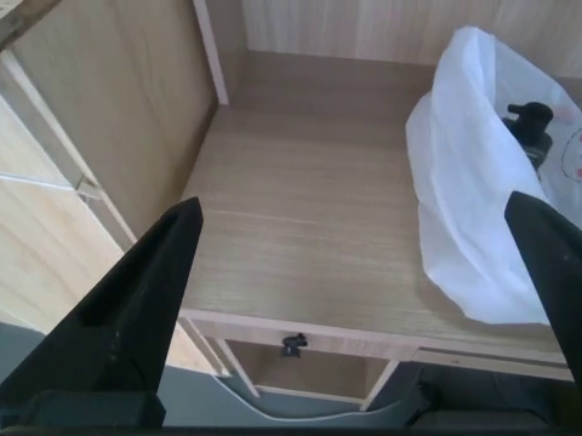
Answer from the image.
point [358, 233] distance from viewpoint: 46 cm.
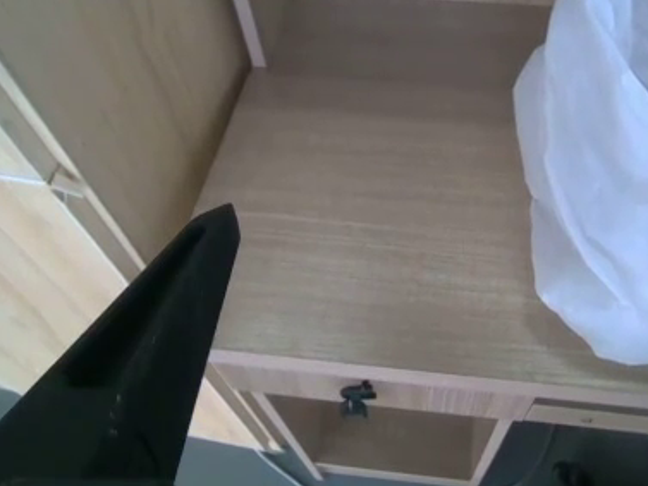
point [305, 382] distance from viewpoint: 48 cm.
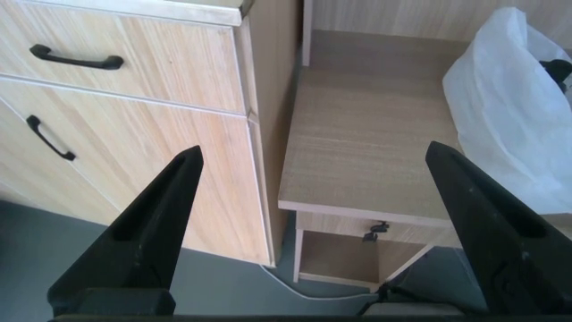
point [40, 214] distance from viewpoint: 118 cm.
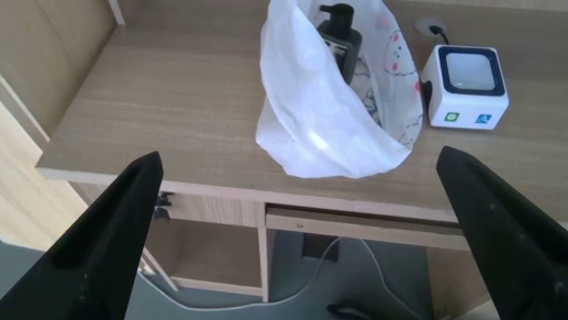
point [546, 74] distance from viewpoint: 60 cm.
